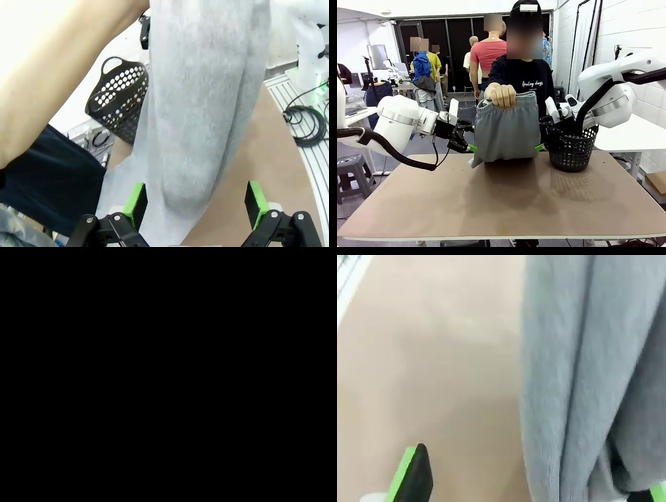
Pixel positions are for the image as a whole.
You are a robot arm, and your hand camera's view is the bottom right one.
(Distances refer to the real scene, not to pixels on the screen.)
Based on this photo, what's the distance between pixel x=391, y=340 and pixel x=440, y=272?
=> roughly 15.6 centimeters
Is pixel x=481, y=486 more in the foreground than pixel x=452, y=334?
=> yep
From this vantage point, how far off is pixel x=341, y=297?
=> roughly 61.2 centimeters
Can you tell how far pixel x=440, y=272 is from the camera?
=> roughly 53.5 centimeters
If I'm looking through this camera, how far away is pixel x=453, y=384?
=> roughly 45.1 centimeters
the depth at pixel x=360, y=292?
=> roughly 46.5 centimeters
